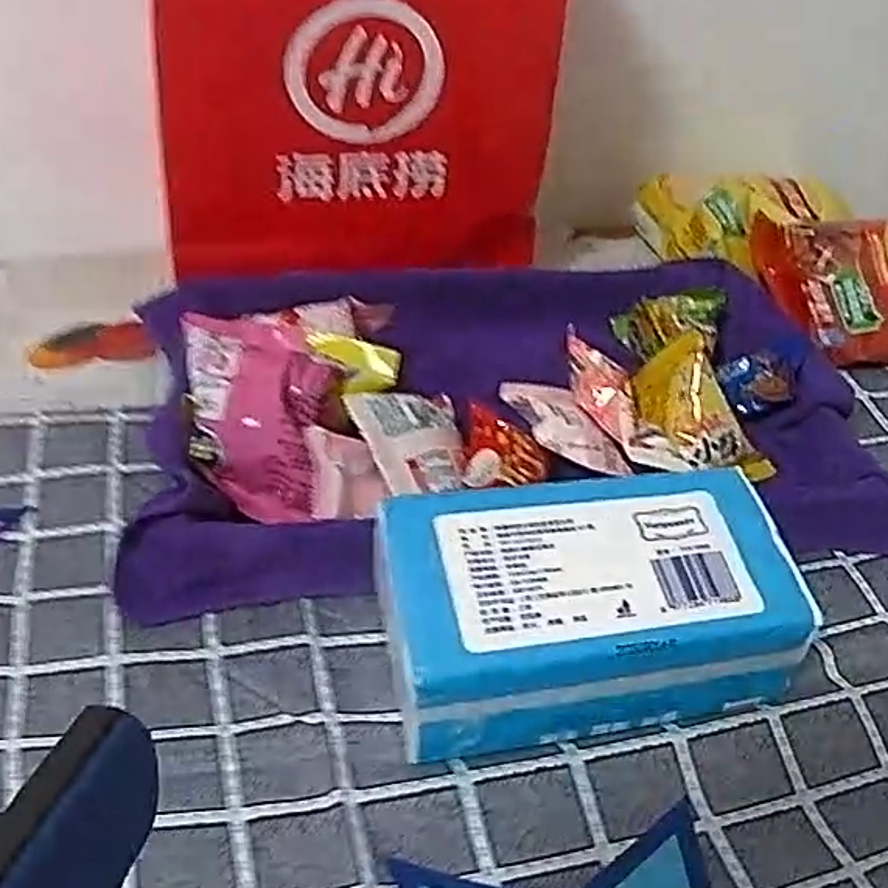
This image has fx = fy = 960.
Input: In a top-bottom mirrored copy of this photo, which side shows the red snack pack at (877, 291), right or left?
Output: right
Input: If the goal is to get the blue box at (583, 607) farther from the photo's vertical midline, should I tap its right or left side?
Output: left
